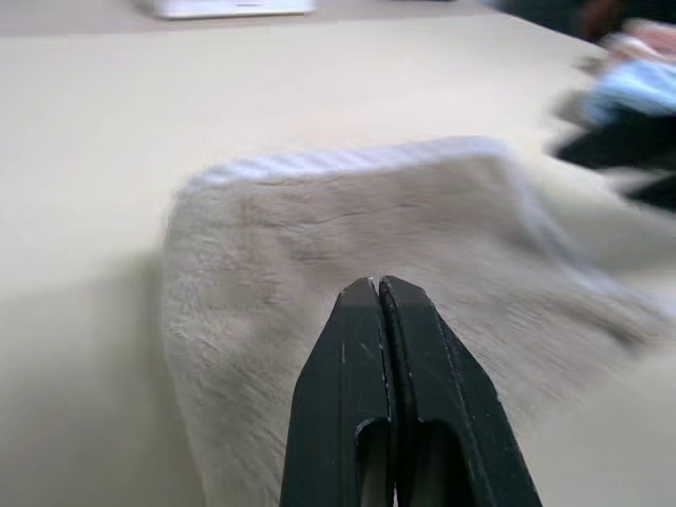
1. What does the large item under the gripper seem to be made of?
Soft, fuzzy fabric
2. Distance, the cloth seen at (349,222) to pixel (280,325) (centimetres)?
About 4.9 centimeters
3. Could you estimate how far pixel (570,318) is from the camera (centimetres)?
About 16.4 centimeters
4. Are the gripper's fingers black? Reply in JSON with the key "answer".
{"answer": "yes"}
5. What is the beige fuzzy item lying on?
A pale, flat surface
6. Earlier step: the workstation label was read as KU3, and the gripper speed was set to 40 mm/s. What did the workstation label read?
The workstation label read KU3.
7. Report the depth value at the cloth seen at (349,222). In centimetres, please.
About 15.5 centimeters
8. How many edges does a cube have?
12 edges
